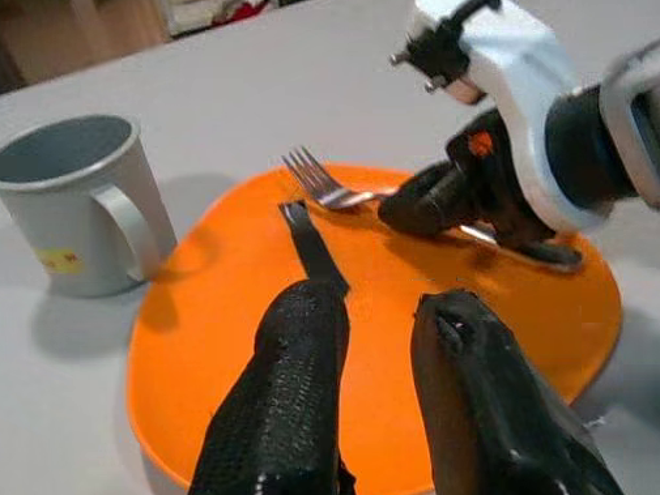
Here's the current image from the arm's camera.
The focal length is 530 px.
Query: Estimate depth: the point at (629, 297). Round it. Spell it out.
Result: Twenty-five centimetres
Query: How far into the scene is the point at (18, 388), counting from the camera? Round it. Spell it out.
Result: Twenty-five centimetres
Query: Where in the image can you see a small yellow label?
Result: (54, 260)
